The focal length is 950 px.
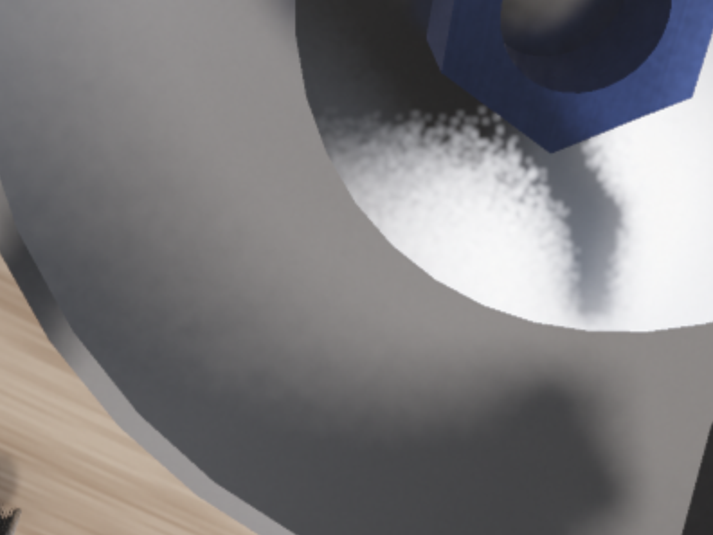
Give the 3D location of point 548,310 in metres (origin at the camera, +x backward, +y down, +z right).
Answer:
(-0.126, 0.006, 0.025)

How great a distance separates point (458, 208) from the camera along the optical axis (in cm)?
11.8

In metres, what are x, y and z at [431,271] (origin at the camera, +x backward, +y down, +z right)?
(-0.122, 0.000, 0.009)

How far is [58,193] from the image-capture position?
97mm

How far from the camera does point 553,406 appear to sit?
0.127m

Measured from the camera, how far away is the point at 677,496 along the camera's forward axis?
0.416 feet

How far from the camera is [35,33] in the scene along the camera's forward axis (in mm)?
90

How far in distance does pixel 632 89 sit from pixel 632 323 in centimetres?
4.0

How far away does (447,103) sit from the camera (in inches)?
4.40

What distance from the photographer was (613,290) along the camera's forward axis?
0.125 metres

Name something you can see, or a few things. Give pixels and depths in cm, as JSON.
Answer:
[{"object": "plate", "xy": [416, 242], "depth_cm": 12.0}, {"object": "nut", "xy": [596, 72], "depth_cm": 10.2}]

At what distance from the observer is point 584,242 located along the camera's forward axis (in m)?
0.121

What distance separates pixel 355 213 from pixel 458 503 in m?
0.040

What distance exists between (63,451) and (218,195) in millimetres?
54
